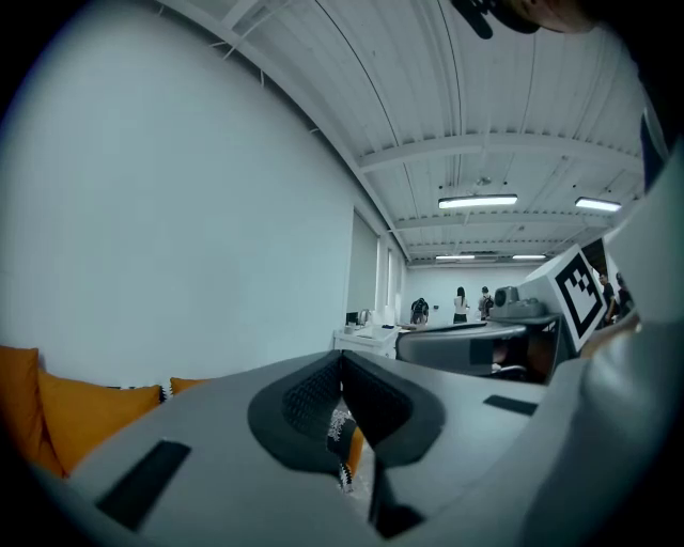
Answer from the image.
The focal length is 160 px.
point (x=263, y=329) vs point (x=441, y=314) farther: point (x=441, y=314)
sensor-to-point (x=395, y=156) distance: 1.55 m
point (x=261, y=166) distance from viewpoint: 0.92 m
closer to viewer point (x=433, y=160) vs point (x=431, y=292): point (x=433, y=160)
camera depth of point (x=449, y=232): 3.55 m
